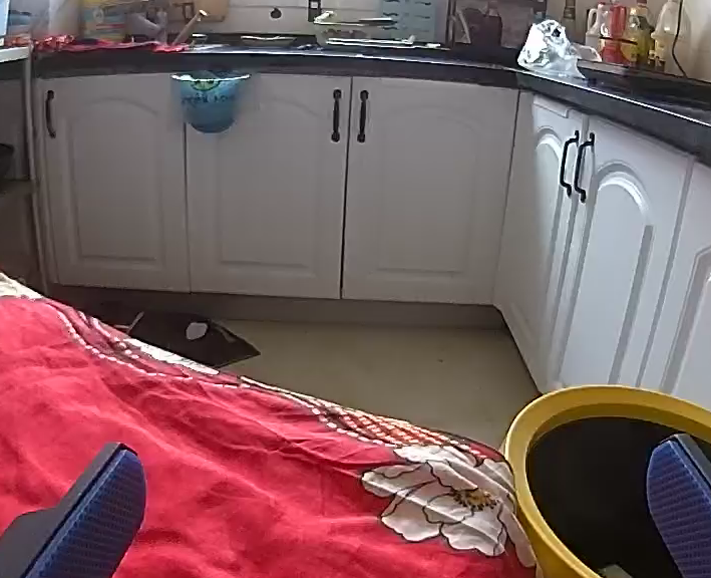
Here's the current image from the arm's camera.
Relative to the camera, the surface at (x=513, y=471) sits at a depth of 38.2 centimetres.
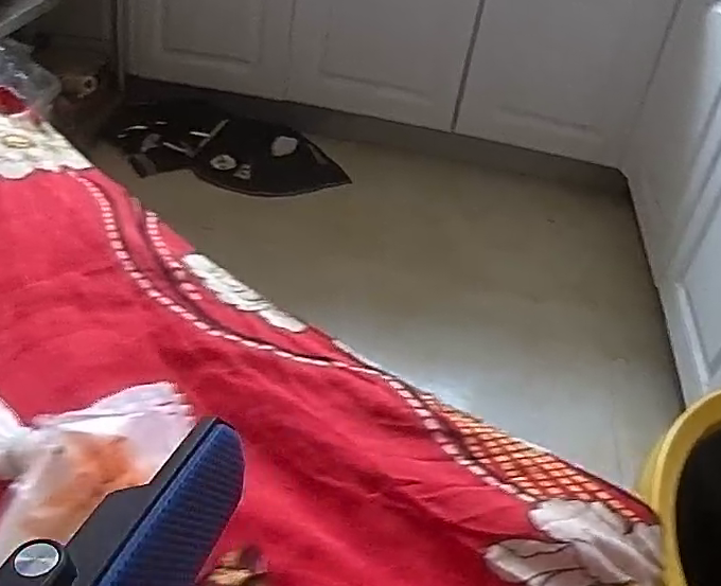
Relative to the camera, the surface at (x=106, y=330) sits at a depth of 32.0 centimetres.
